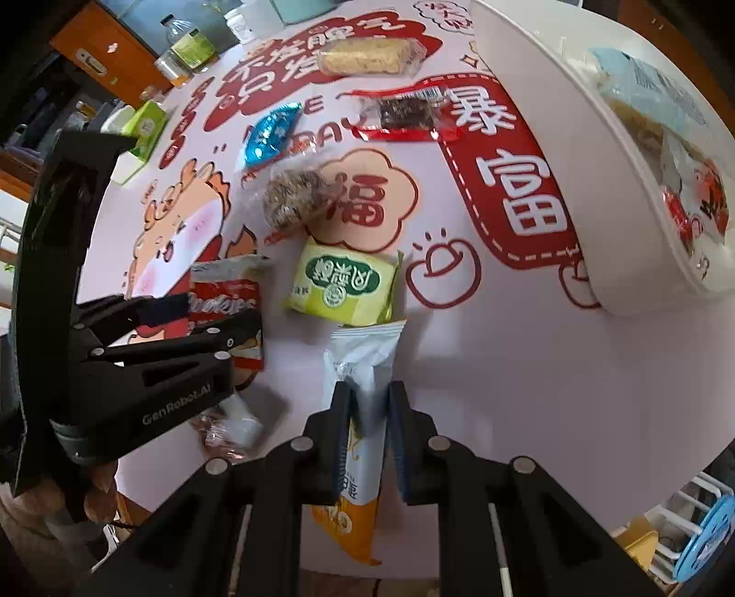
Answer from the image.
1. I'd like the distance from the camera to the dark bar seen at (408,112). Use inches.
6.5 inches
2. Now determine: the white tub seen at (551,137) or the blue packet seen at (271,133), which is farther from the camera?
the blue packet
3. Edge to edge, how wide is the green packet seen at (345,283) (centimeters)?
4.0 centimeters
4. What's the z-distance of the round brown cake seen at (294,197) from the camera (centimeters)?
15.4 centimeters
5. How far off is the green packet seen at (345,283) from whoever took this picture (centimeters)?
15.0 centimeters
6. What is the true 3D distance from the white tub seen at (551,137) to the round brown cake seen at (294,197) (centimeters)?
19.2 centimeters
